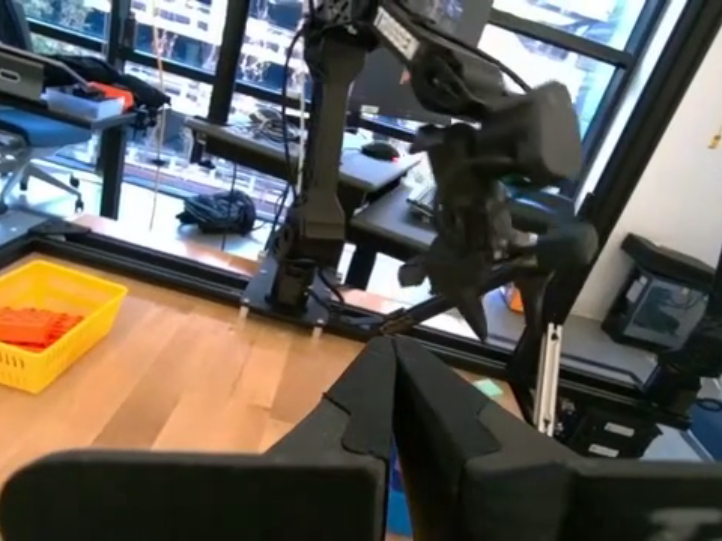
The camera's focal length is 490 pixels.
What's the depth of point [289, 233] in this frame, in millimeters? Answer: 670 millimeters
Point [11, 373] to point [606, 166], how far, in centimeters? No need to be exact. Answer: 71 centimeters
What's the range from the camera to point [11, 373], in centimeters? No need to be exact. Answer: 44 centimeters
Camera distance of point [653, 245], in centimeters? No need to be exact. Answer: 314 centimeters
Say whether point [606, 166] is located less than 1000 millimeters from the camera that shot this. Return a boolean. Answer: True
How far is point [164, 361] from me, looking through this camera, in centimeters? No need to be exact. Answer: 56 centimeters
